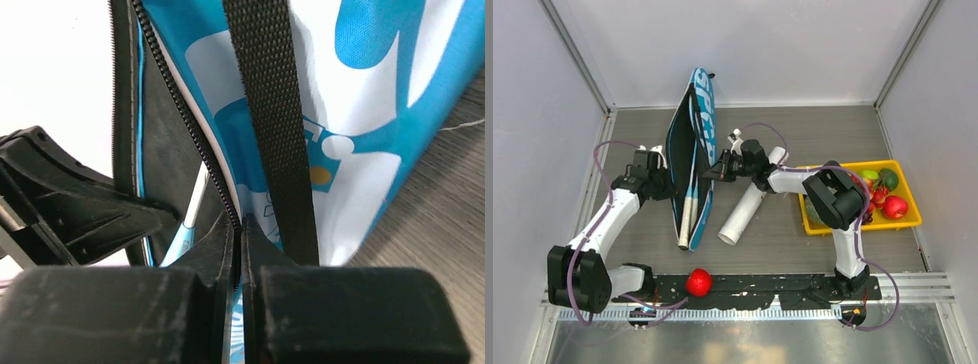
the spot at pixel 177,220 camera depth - 230 mm
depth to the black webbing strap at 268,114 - 129 mm
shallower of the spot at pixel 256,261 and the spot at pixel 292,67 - The spot at pixel 256,261
